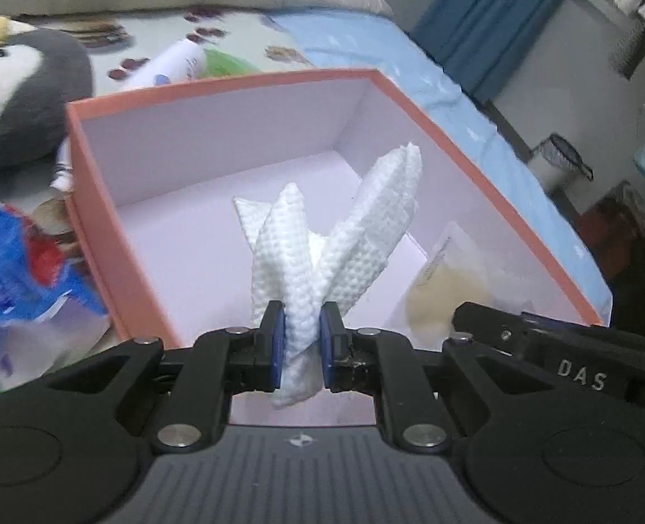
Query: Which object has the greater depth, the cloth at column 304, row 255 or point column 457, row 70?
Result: point column 457, row 70
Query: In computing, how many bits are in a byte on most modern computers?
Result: Eight bits
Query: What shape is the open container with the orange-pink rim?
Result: It is a rectangular box with an open top.
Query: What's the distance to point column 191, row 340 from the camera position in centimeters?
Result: 29.0 centimeters
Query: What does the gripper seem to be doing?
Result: Moving a white tissue or cloth at a box
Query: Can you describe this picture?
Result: A black gripper holds a crumpled white tissue or cloth over an open pale box with an orange-pink rim, with a clear packet in the box and patterned and blue bedding behind it.
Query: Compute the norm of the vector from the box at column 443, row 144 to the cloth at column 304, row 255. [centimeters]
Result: 27.3 centimeters
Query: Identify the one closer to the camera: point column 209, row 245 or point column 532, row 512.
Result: point column 532, row 512
